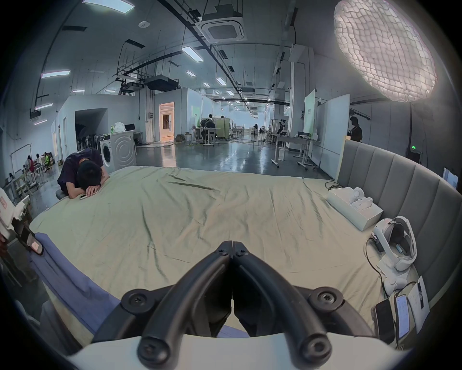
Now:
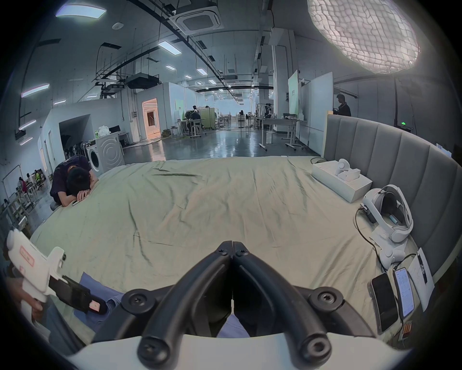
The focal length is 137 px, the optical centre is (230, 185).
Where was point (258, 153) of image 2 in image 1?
[268, 169]
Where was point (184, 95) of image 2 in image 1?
[201, 102]
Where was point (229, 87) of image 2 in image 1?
[245, 100]
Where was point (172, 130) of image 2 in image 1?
[186, 135]
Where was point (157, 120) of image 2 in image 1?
[172, 124]
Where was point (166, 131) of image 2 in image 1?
[180, 136]
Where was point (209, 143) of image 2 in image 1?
[221, 154]
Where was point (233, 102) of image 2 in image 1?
[247, 115]
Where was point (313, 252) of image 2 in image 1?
[327, 278]
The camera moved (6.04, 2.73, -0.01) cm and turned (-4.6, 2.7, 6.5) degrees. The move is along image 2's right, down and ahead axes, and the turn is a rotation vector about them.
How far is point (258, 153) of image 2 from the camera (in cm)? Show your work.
In image 1: (268, 169)
Lens distortion: small
Without the rotation = (268, 169) rotated by (4.6, -2.7, -6.5) degrees = (259, 154)
Parallax in x = 259 - 258 = 1 px, too small to triangulate
Estimated depth ≈ 288.4 cm
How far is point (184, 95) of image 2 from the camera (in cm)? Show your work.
In image 1: (201, 102)
Lens distortion: too large to triangulate
Estimated depth ≈ 635.1 cm
